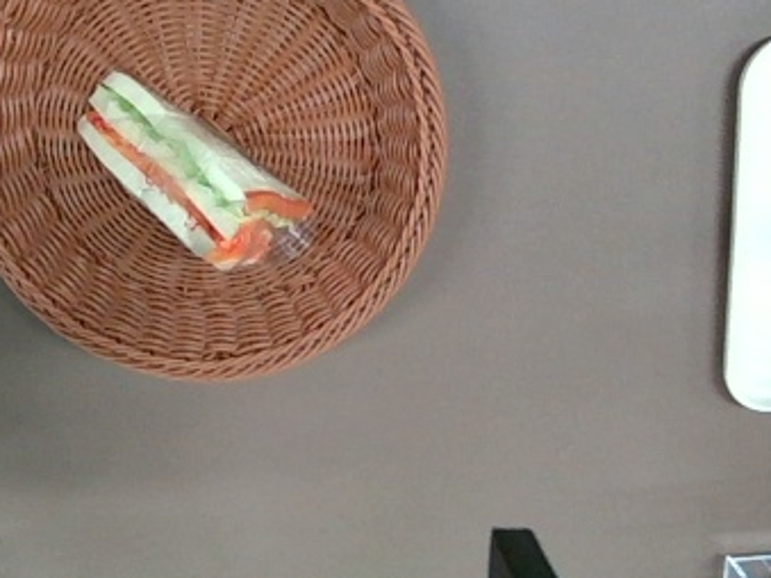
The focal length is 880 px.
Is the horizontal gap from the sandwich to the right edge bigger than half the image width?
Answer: Yes
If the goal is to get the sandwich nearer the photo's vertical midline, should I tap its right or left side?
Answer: Left
